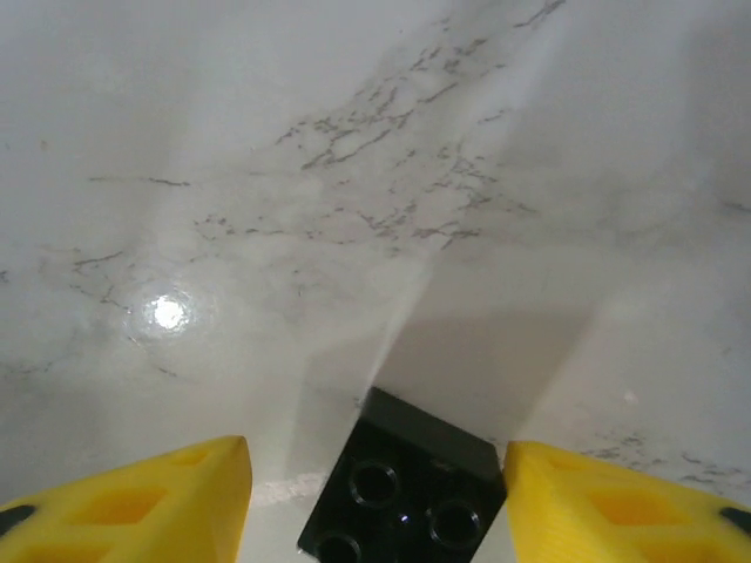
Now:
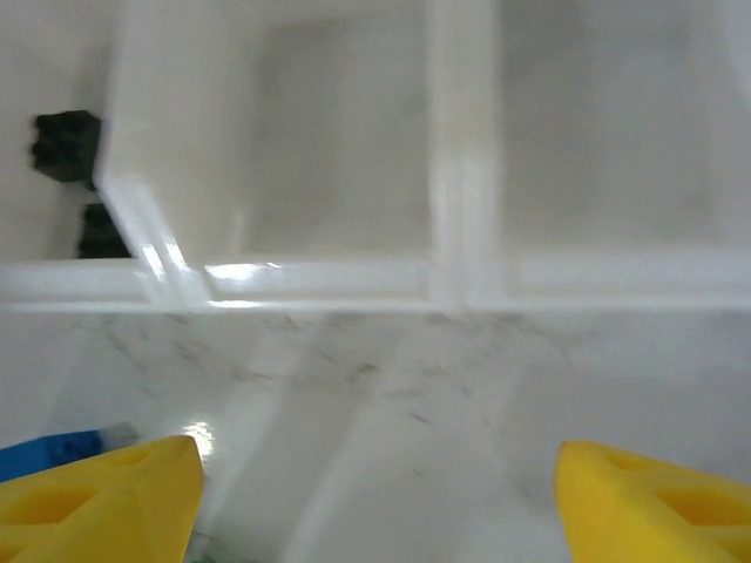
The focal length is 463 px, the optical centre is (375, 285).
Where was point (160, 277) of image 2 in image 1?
out of view
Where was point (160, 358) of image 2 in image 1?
out of view
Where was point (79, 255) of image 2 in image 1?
out of view
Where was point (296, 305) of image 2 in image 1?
out of view
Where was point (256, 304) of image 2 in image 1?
out of view
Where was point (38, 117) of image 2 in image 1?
out of view
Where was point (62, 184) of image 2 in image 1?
out of view
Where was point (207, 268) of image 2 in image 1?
out of view
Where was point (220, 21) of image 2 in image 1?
out of view
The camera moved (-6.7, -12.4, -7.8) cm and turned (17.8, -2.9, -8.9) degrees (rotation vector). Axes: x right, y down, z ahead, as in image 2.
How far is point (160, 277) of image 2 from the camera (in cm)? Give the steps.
Match in image 1: out of view, so can't triangulate
Depth ≈ 19.2 cm
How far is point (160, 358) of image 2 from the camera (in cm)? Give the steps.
Match in image 1: out of view, so can't triangulate
Depth ≈ 23.3 cm
